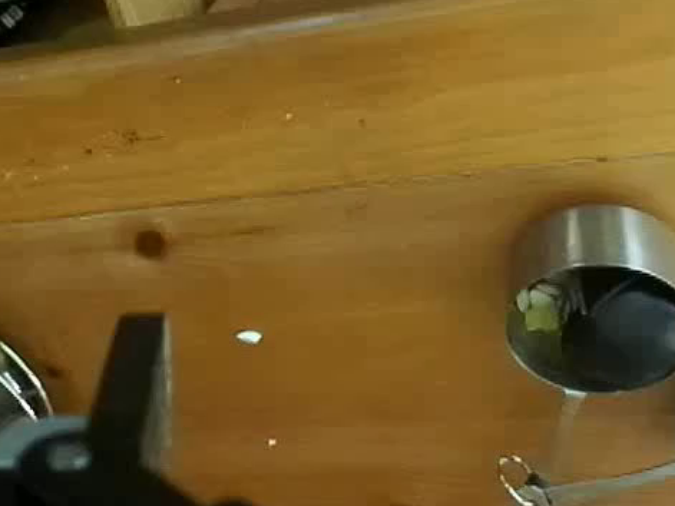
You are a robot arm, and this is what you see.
- sensor-to-point (556, 245) distance: 47.2 centimeters
- depth at point (510, 413): 58.0 centimeters
- spatial distance point (377, 245) to point (669, 330): 14.3 centimeters
- point (337, 455) depth: 61.5 centimeters
- nearer item, point (121, 505) vs point (377, 245): point (121, 505)
